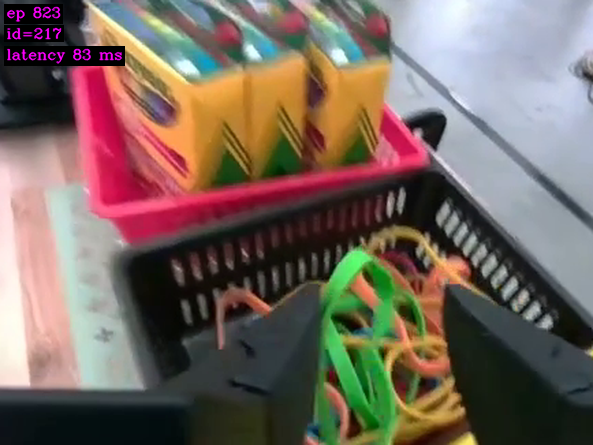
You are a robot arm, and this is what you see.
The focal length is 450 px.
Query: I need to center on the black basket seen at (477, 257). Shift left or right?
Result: Right
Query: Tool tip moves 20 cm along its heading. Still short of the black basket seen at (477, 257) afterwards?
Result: No
